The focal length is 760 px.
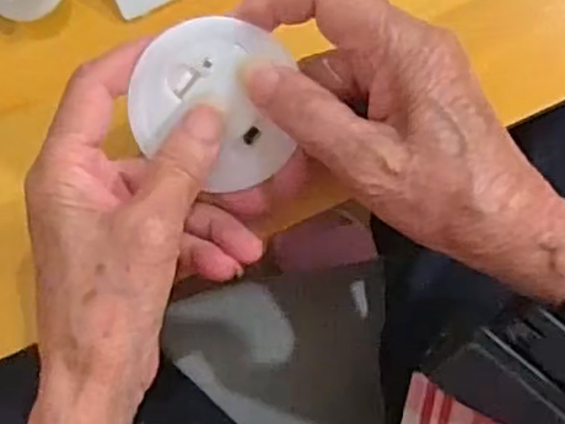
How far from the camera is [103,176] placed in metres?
0.288

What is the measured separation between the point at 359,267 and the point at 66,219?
0.216m

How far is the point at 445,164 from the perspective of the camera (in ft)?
0.845

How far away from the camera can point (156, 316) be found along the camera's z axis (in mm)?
266

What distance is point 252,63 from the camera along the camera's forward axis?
0.285m

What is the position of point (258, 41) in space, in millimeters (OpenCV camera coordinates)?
(-9, -63, 285)

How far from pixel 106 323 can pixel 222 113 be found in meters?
0.093

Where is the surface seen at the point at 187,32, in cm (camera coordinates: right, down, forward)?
(-3.5, -6.6, 28.3)

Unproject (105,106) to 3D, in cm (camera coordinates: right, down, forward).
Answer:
(-6.6, -3.9, 28.1)

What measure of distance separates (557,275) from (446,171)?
52 millimetres

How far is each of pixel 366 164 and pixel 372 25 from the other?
0.152 ft

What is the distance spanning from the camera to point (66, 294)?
0.255 meters

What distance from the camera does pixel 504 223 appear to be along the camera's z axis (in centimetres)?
26.1

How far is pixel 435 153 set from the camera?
0.846ft

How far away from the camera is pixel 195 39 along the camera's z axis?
0.284 meters

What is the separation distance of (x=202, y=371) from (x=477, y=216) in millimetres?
232

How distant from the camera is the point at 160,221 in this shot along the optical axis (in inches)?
10.31

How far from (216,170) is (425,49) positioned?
92 millimetres
